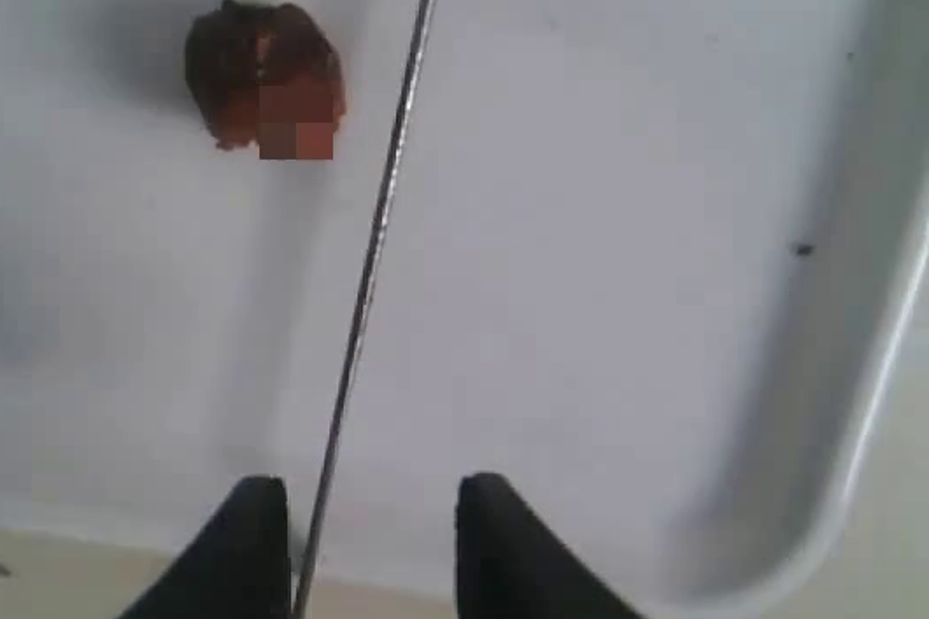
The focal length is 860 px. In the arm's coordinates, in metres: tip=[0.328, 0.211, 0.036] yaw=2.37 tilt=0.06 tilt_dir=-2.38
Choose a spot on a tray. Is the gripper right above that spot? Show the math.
Tray: at (654, 262)
Spot straight below the gripper: (369, 402)
Gap right in the image ≈ 0.051 m
Gap up in the image ≈ 0.029 m
Image right, in the arm's axes = (cos(yaw), sin(yaw)) = (cos(2.37), sin(2.37)) = (-0.717, 0.697)
Image up, in the arm's axes = (-sin(yaw), cos(yaw)) = (-0.697, -0.717)
Move = gap right · image right + gap up · image up = 0.051 · (-0.717, 0.697) + 0.029 · (-0.697, -0.717) = (-0.057, 0.015) m
New position = tip + move = (0.328, 0.211) + (-0.057, 0.015) = (0.271, 0.226) m
Length of the move = √((-0.057)² + 0.015²) = 0.059 m
Lined up (within 0.02 m)? 0.059 ≥ 0.02, so no
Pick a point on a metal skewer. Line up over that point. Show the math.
Metal skewer: at (421, 34)
Spot straight below the gripper: (369, 402)
Gap right in the image ≈ 0.007 m
Gap up in the image ≈ 0.068 m
Image right, in the arm's axes = (cos(yaw), sin(yaw)) = (cos(2.37), sin(2.37)) = (-0.717, 0.697)
Image up, in the arm's axes = (-sin(yaw), cos(yaw)) = (-0.697, -0.717)
Move = gap right · image right + gap up · image up = 0.007 · (-0.717, 0.697) + 0.068 · (-0.697, -0.717) = (-0.052, -0.044) m
New position = tip + move = (0.328, 0.211) + (-0.052, -0.044) = (0.276, 0.167) m
Length of the move = √((-0.052)² + (-0.044)²) = 0.068 m
Lined up before moving (within 0.02 m)? 0.068 ≥ 0.02, so no
